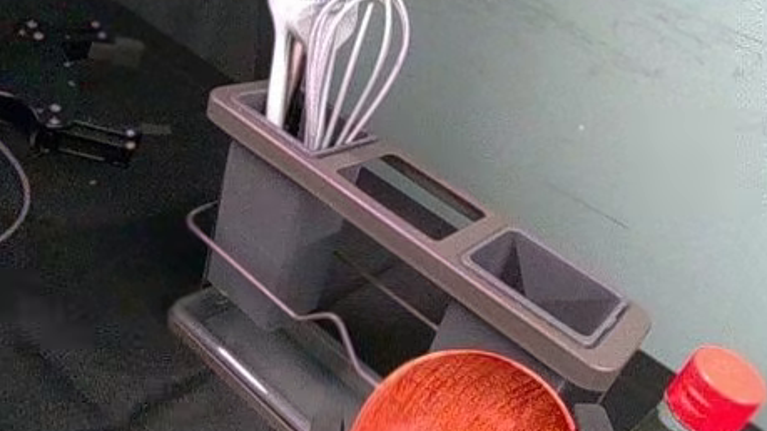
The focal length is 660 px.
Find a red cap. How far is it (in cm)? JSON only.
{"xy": [717, 393], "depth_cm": 24.0}
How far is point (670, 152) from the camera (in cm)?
79.1
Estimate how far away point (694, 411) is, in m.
0.249
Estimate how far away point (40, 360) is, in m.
0.370
